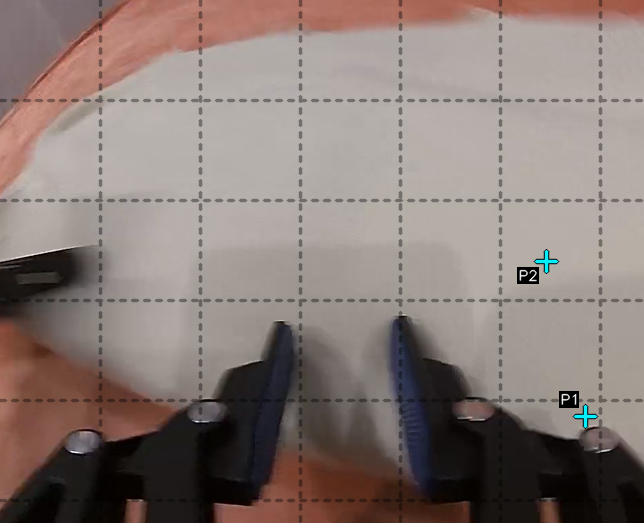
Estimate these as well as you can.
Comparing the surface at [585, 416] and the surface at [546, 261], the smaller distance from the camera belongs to the surface at [585, 416].
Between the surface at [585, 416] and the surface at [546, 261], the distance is 0.053 m.
